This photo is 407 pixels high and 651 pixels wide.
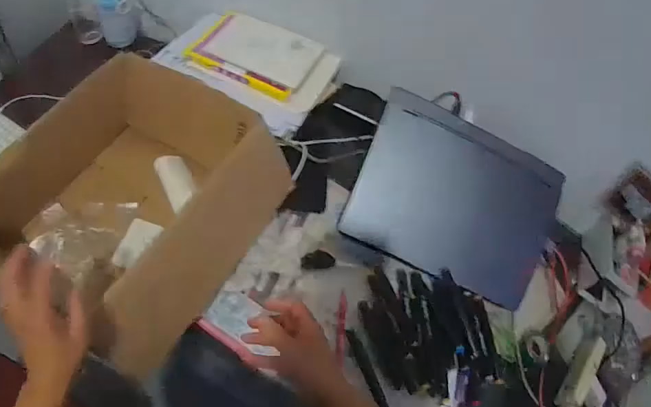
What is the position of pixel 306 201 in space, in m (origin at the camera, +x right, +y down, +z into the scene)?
(-0.033, -0.003, 0.731)

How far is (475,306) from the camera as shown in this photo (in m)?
0.667

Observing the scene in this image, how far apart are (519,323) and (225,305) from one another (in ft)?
1.698

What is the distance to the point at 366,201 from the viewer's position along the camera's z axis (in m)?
0.683

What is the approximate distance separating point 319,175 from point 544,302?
19.93 inches

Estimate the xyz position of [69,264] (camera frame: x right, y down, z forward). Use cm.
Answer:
(-37.4, 8.8, 54.1)

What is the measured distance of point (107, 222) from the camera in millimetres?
631

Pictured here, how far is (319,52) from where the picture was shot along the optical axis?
81.0 centimetres

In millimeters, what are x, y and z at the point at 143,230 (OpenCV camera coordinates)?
(-270, 39, 594)

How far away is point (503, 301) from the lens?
68.1 centimetres

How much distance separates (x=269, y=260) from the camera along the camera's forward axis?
0.647 metres

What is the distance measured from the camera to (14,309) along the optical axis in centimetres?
30.7

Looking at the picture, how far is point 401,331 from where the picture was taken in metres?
0.634

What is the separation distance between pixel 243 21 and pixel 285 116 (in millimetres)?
257

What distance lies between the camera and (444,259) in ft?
2.246
